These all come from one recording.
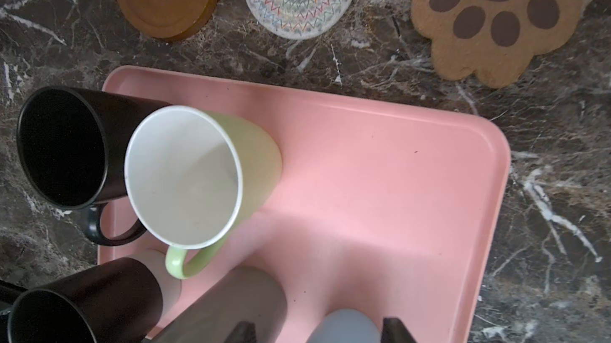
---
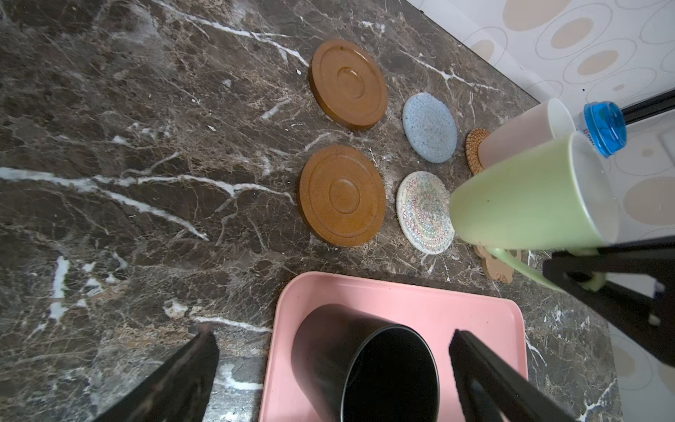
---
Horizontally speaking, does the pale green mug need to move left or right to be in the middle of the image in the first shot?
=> right
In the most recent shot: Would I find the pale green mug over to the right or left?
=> right
